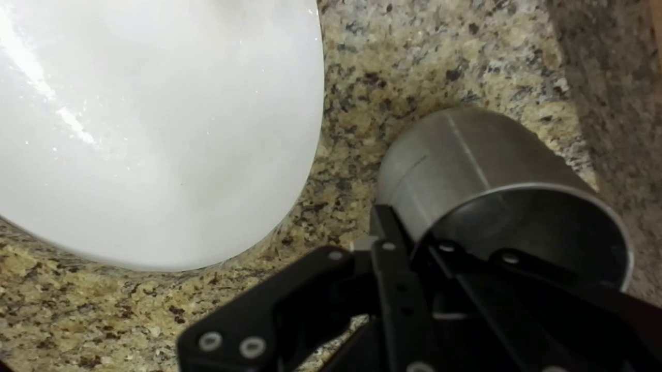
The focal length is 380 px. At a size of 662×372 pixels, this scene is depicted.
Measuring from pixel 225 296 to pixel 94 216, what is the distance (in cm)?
13.1

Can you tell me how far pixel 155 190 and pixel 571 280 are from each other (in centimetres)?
29.2

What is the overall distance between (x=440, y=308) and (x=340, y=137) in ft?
0.533

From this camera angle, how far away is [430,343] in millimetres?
75

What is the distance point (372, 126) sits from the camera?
254mm

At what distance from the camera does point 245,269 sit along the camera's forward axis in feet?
1.009

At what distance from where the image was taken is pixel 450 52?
0.764 ft

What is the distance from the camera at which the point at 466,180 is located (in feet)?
0.456

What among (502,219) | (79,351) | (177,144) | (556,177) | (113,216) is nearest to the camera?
(556,177)

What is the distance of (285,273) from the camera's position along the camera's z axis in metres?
0.110

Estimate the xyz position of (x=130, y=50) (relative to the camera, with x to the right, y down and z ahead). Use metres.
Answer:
(-0.139, -0.096, 0.264)

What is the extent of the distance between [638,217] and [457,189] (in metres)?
0.166

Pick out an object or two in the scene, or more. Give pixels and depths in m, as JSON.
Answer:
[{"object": "backsplash", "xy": [615, 104], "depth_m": 0.200}]

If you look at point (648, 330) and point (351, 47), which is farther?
point (351, 47)

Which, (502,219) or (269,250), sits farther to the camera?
(269,250)

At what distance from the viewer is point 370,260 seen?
127mm

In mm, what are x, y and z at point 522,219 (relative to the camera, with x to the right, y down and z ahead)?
(96, 16, 191)

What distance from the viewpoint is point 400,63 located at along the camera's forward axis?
0.237 meters
